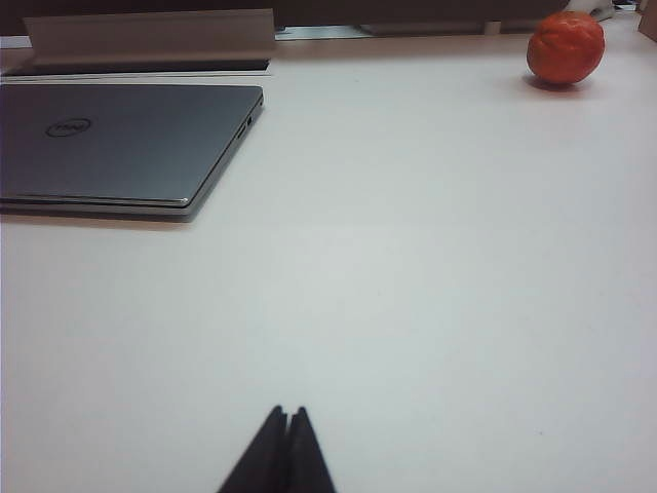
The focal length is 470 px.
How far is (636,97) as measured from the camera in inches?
19.92

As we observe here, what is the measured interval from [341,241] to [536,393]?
15.3 cm

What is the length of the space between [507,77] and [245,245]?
0.42 meters

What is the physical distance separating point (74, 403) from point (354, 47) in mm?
605

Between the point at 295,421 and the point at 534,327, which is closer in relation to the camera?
the point at 295,421

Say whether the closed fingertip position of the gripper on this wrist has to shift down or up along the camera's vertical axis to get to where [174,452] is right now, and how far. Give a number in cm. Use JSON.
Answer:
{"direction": "down", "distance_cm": 5.5}

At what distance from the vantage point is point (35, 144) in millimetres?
420

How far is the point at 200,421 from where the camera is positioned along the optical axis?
221 millimetres

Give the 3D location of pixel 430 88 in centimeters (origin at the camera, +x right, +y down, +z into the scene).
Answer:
(11.2, -18.1, 54.3)

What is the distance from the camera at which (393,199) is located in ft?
1.19

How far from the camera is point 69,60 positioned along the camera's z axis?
0.70 m

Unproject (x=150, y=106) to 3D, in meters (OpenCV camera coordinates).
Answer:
(-0.189, -0.142, 0.481)

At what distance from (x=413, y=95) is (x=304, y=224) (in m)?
0.27

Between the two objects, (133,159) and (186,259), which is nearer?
(186,259)

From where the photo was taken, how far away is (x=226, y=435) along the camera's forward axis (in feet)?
0.70

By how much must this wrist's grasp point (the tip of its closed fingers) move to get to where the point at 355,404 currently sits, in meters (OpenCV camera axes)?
(0.019, 0.039, 0.129)

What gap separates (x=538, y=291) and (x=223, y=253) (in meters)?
0.20

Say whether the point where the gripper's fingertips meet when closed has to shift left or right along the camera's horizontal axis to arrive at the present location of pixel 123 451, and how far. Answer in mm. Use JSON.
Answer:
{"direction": "left", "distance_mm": 85}

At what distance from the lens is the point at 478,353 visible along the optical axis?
0.806 ft

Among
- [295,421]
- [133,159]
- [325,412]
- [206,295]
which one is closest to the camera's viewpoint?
[295,421]

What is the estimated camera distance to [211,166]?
0.38 m

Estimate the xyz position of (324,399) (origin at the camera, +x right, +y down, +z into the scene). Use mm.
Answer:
(-5, 75, 227)

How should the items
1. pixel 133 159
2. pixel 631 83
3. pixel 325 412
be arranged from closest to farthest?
1. pixel 325 412
2. pixel 133 159
3. pixel 631 83

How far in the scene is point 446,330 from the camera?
0.850 feet

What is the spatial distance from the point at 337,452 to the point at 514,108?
41.5 centimetres

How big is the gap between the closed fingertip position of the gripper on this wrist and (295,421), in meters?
0.11

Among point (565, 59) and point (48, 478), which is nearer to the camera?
point (48, 478)
